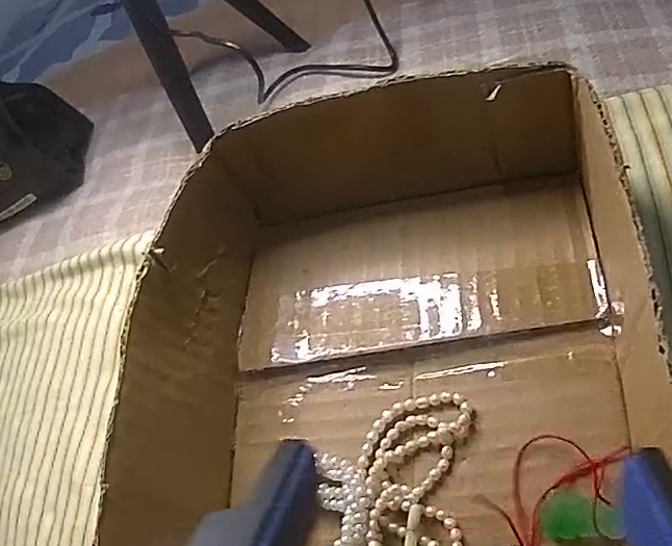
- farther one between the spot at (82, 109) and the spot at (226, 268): spot at (82, 109)
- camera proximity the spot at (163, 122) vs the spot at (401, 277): spot at (401, 277)
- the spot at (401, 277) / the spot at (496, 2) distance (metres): 0.212
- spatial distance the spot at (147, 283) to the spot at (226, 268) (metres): 0.048
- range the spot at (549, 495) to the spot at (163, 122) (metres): 0.359
